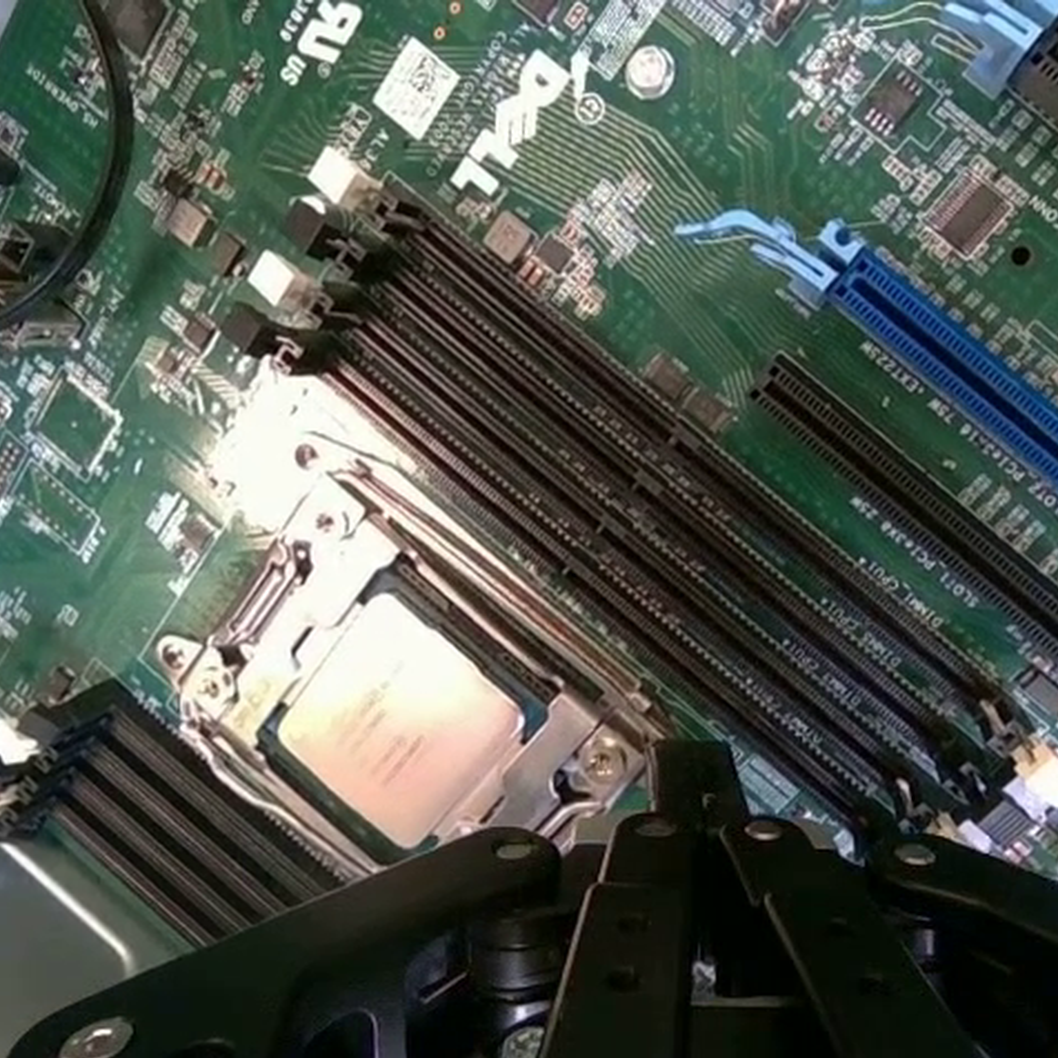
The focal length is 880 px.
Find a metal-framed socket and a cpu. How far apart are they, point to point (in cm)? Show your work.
Metal-framed socket: pixel (270, 583), depth ~ 17.3 cm
Cpu: pixel (392, 723), depth ~ 17.0 cm
Gap across the image ~ 3.7 cm
Depth gap = 17.3 - 17.0 = 0.3 cm
Distance = sqrt(gap across the image**2 + depth gap**2) = sqrt(3.7**2 + 0.3**2) = 3.7 cm
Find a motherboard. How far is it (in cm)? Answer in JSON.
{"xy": [641, 245], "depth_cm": 14.9}
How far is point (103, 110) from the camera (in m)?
0.165
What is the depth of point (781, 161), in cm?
14.2
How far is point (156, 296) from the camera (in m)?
0.171
